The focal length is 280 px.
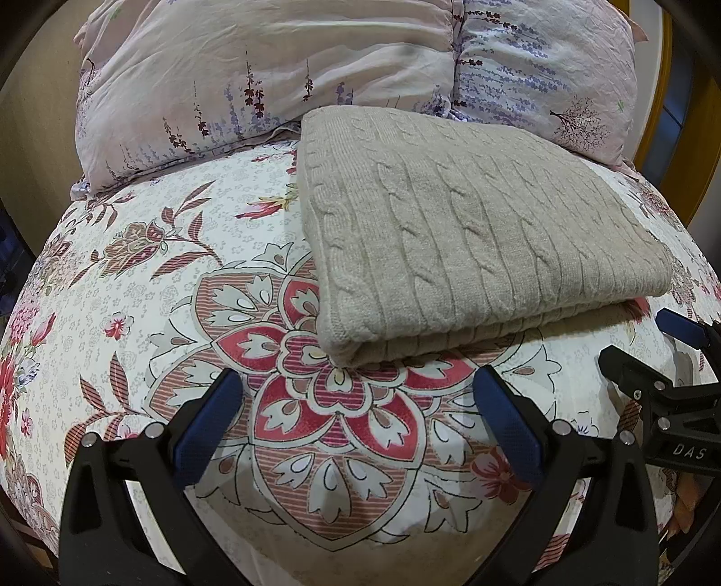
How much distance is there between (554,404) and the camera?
98 mm

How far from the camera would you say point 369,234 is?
0.101 metres

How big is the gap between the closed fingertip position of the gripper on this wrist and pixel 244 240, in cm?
11.0

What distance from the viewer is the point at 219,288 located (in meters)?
0.144

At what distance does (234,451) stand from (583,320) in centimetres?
19.3

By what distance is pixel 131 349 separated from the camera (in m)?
0.118

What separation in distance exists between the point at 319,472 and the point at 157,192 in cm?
30.4

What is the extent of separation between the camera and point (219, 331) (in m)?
0.127

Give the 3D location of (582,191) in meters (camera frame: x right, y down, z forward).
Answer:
(0.157, -0.072, 0.136)

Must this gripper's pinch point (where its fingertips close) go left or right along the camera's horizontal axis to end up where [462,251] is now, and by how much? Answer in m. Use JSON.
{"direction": "right", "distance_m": 0.039}

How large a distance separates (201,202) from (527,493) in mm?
292

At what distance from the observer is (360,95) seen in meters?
0.235

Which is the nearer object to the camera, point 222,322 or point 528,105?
point 222,322

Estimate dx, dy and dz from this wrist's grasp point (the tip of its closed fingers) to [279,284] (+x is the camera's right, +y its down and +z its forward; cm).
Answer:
(-4.3, -4.0, 1.4)

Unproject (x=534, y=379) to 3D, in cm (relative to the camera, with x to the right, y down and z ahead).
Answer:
(8.2, 4.0, 10.7)

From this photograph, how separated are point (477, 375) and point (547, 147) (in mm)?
216

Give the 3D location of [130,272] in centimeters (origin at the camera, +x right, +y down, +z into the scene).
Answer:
(-17.2, -1.7, 15.5)

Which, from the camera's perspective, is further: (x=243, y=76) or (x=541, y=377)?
(x=243, y=76)

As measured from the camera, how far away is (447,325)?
0.095 meters

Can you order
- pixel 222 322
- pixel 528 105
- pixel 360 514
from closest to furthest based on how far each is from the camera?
1. pixel 360 514
2. pixel 222 322
3. pixel 528 105

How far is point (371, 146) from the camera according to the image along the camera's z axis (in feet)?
0.433

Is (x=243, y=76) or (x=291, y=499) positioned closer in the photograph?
(x=291, y=499)

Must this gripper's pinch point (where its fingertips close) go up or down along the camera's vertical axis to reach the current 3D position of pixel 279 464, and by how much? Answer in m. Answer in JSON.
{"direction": "down", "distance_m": 0.032}

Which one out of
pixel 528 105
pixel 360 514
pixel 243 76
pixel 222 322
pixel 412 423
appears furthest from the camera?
pixel 528 105

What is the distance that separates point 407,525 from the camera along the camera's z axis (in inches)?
2.96

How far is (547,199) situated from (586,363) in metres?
0.092

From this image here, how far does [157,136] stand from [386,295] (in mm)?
317
